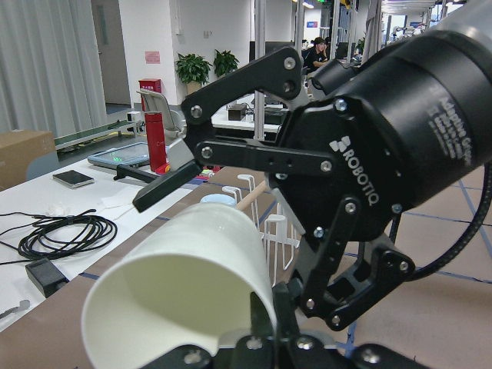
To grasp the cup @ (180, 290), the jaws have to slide left.
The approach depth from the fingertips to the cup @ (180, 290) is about 0.029 m.
